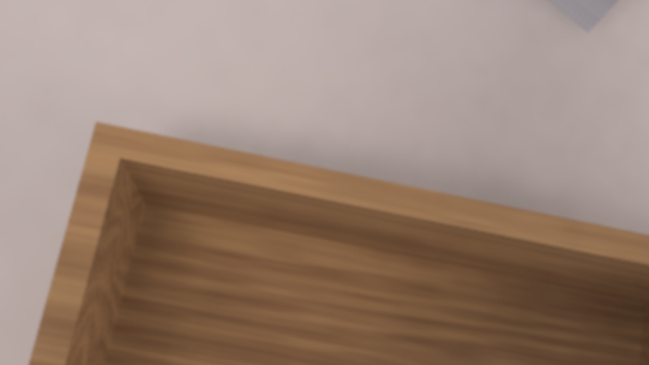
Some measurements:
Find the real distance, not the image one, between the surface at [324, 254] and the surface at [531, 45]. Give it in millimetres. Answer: Approximately 93mm.
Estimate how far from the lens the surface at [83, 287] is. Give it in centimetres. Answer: Its depth is about 17.5cm.
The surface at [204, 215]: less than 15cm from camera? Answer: no
